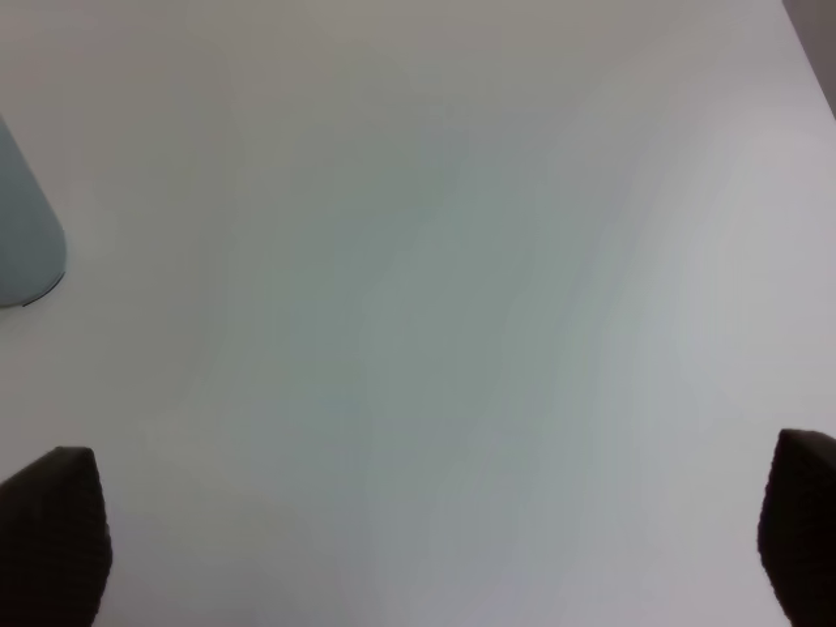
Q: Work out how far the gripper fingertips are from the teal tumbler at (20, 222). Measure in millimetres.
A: approximately 362mm
